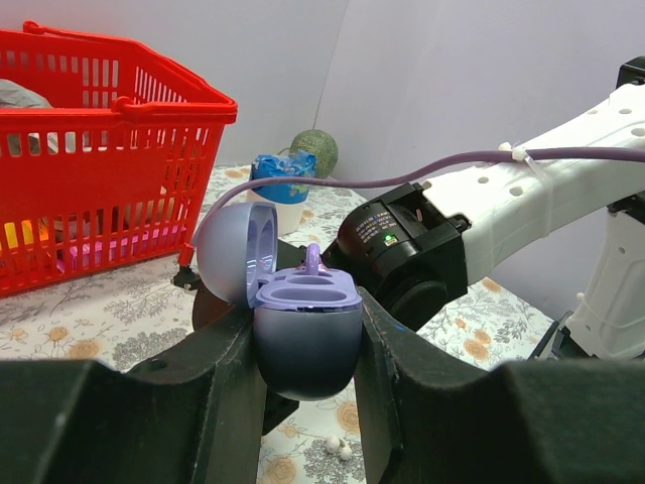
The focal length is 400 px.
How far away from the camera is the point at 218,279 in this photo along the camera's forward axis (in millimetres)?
92

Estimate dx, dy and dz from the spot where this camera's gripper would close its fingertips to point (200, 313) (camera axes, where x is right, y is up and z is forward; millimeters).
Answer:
(-69, -23, 94)

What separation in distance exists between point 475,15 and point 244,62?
466 mm

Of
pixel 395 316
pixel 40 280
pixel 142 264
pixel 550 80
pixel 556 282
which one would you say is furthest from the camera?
pixel 556 282

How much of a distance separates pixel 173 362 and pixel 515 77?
2.731 feet

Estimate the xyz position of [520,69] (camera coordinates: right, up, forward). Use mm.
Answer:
(378, 324, 717)

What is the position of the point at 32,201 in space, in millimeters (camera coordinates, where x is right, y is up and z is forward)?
(-292, 46, 405)

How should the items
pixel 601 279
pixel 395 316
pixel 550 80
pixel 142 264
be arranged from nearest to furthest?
pixel 395 316 → pixel 601 279 → pixel 142 264 → pixel 550 80

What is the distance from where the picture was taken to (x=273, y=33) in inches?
33.06

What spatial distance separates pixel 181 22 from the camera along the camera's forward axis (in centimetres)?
70.3

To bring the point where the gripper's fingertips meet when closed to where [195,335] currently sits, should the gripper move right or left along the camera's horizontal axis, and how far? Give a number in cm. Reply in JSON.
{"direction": "left", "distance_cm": 2.8}

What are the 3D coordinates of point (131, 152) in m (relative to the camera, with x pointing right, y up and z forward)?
(-0.207, 0.105, 0.444)

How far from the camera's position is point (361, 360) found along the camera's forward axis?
106mm

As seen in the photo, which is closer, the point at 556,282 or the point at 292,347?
the point at 292,347

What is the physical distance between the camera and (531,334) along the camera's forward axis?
0.681 m

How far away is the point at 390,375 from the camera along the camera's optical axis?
7.2 cm

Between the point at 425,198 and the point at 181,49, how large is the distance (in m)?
0.659

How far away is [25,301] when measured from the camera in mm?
462

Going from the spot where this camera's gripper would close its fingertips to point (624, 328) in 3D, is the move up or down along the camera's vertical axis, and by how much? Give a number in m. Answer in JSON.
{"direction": "down", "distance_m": 0.068}

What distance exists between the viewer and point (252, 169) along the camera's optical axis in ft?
2.280

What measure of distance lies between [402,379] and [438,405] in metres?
0.020

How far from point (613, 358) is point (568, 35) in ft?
1.765

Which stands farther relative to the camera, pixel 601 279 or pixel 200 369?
pixel 601 279

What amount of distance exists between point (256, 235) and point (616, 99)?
288 millimetres

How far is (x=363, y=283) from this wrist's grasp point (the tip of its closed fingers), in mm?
105

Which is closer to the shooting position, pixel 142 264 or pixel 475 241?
pixel 475 241

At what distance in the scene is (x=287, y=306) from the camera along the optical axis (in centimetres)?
9.0
